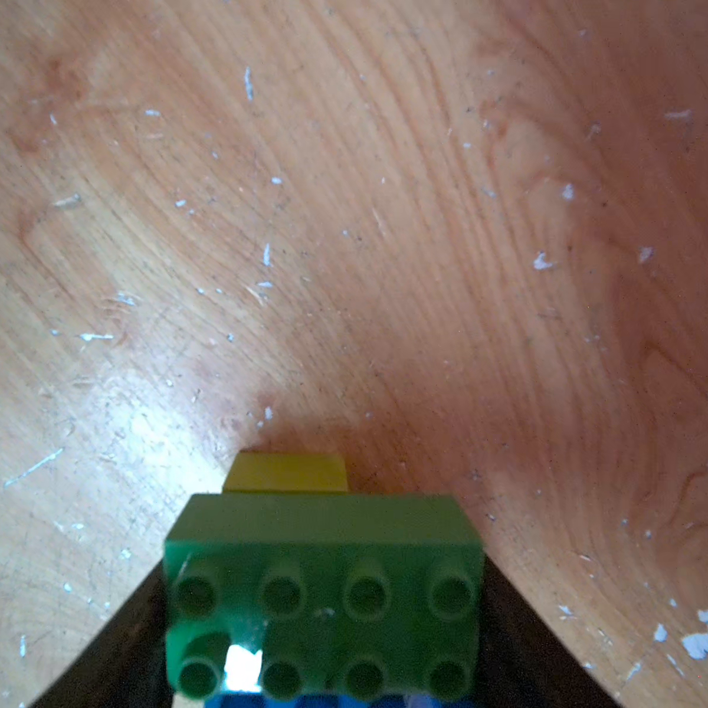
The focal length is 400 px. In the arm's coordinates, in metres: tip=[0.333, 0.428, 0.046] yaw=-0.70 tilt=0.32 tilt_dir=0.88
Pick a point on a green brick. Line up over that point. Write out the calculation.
Green brick: pixel (334, 581)
Spot straight below the gripper: (328, 573)
Error right in the image ≈ 0.001 m
Error up in the image ≈ 0.015 m (measured parallel to the ground, though from here the point appears below the landing spot)
Image right, in the arm's axes = (cos(yaw), sin(yaw)) = (cos(-0.70), sin(-0.70)) = (0.765, -0.644)
Image up, in the arm's axes = (-sin(yaw), cos(yaw)) = (0.644, 0.765)
Move = error right × image right + error up × image up = 0.001 × (0.765, -0.644) + 0.015 × (0.644, 0.765) = (0.010, 0.011) m
Goal = tip + move = (0.333, 0.428) + (0.010, 0.011) = (0.343, 0.439) m
Distance to move = √(0.010² + 0.011²) = 0.015 m
Lined up before moving (within 0.02 m)? 0.015 < 0.02, so yes
